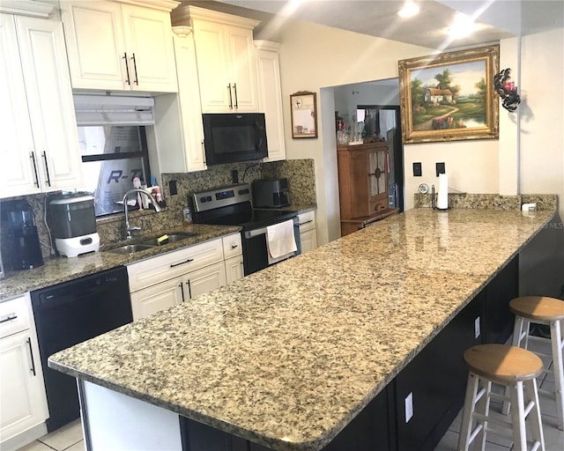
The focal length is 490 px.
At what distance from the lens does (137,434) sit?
152 cm

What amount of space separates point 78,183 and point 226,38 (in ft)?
5.97

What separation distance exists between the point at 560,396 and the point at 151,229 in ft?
9.67

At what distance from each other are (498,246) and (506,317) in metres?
1.10

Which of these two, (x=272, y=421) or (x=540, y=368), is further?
(x=540, y=368)

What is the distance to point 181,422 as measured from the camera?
1.41 metres

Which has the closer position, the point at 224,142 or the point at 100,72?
the point at 100,72

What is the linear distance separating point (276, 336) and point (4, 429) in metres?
1.81

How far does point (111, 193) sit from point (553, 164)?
324 cm

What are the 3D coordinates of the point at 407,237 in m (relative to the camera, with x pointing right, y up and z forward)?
(0.76, -0.07, 2.95)

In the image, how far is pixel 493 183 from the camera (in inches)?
144

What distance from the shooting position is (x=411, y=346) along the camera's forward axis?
4.78 ft

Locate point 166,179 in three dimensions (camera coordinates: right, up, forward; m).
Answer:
(-0.95, 0.38, 4.02)

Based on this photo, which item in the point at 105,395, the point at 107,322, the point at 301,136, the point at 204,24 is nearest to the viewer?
the point at 105,395

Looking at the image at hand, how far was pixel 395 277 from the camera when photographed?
7.08 feet

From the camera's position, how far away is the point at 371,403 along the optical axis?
1748 millimetres

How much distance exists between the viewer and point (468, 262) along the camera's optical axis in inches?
90.0

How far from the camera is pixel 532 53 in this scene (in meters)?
3.37

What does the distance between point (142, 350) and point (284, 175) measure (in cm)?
344

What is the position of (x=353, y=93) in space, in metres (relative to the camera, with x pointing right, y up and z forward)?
(0.88, 1.62, 5.99)

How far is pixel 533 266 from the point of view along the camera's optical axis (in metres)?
3.62

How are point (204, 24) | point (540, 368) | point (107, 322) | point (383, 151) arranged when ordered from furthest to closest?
1. point (383, 151)
2. point (204, 24)
3. point (107, 322)
4. point (540, 368)

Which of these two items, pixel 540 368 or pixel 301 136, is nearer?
pixel 540 368
